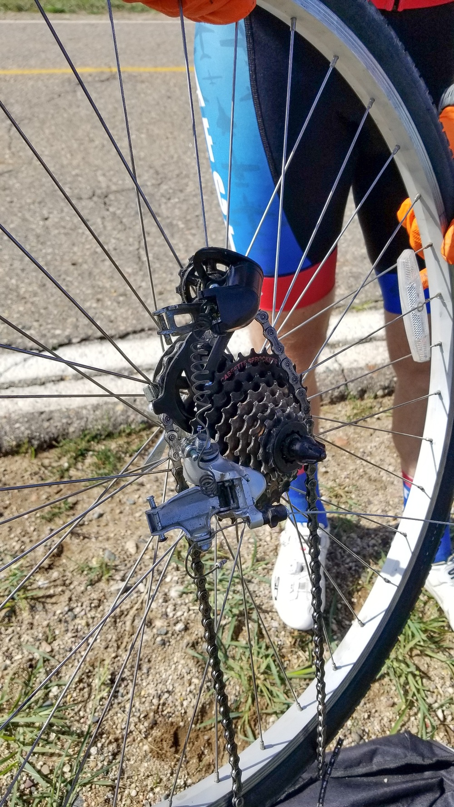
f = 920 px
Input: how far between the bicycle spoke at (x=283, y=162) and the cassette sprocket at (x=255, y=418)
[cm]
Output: 23.3cm
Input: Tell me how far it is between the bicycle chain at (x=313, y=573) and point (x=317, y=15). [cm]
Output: 44.5cm
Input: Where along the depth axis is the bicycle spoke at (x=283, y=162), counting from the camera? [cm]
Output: 78.2cm
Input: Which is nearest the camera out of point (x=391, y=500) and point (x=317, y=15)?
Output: Point (x=317, y=15)
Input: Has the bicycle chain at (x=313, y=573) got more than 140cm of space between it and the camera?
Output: No
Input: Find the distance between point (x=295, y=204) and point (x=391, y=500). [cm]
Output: 42.4cm
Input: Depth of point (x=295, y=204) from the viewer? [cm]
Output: 87.5cm
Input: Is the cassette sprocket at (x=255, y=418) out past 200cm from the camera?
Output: No
